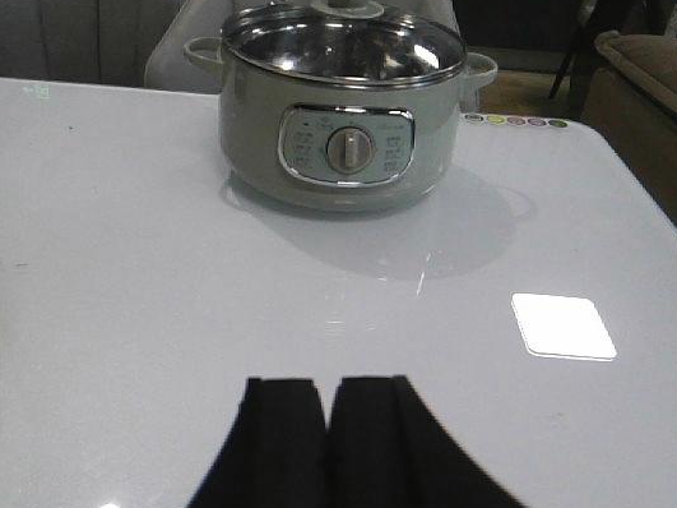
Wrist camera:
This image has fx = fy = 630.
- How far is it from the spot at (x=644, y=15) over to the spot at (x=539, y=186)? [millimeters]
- ~1368 millimeters
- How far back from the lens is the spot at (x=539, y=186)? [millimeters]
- ~703 millimeters
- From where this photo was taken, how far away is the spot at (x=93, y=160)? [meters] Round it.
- ~0.66 meters
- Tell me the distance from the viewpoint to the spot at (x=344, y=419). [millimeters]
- ~107 millimeters
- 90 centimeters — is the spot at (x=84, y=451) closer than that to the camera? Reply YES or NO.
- YES
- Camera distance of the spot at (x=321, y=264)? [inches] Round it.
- ~21 inches
